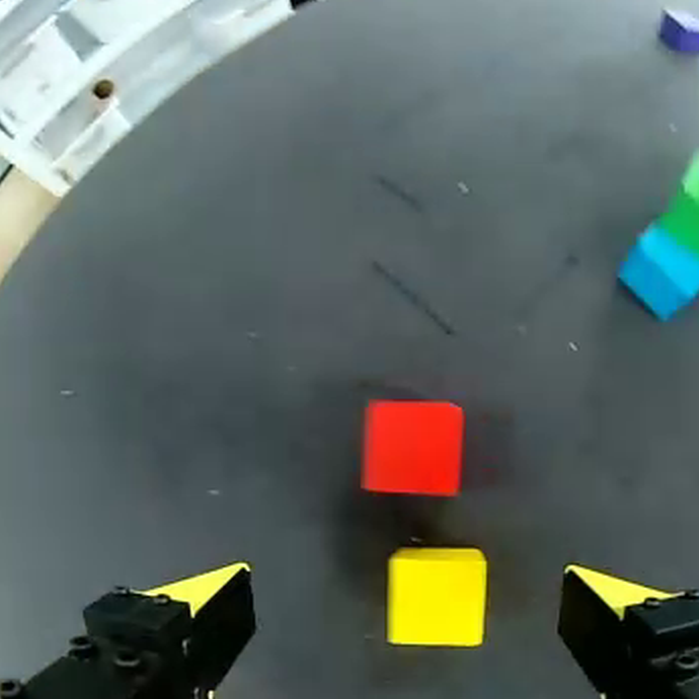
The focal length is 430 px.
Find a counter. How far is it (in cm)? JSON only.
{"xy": [244, 225], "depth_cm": 19.9}
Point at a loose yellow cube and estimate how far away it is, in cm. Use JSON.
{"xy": [436, 596], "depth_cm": 13.0}
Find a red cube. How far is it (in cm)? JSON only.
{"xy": [412, 446], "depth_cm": 13.9}
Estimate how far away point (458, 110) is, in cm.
19.7
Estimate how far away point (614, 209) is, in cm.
17.5
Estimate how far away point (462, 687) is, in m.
0.15
